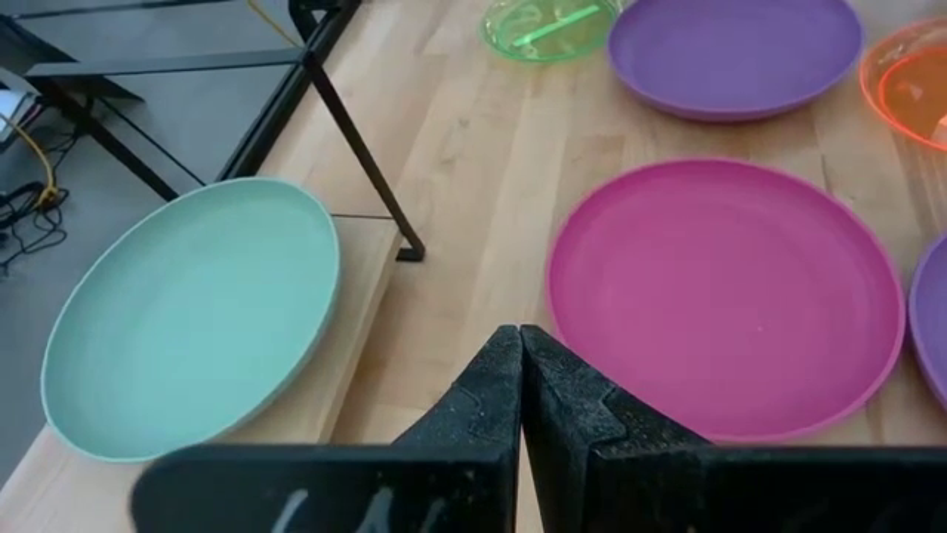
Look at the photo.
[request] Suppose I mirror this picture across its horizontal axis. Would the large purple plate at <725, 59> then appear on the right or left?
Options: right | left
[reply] right
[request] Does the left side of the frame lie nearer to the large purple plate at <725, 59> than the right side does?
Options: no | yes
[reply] no
